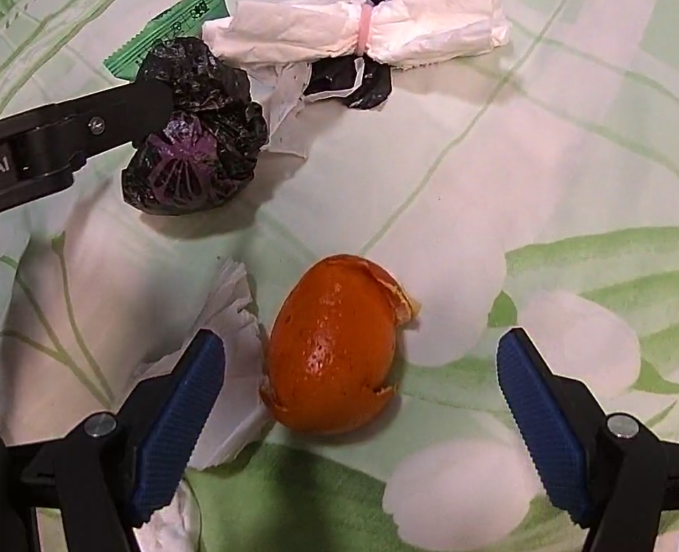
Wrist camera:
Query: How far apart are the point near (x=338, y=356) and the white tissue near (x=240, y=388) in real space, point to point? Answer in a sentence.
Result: I'd say 1.7in.
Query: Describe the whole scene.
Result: A rounded orange-brown object with a torn-looking outer layer rests on a white and green floral covering, between two black gripper fingers with blue pads. Crumpled white paper lies beside it. Behind it are a bundled black plastic bag held by another black tool, a green packet, and a white bundle tied with a pink band.
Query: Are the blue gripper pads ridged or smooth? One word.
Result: Ridged
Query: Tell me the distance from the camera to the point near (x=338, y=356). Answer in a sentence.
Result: It's 5.4in away.
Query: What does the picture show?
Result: A shiny orange-brown, egg-shaped object sits between two gripper fingers on a patterned surface, with crumpled plastic and white paper nearby.
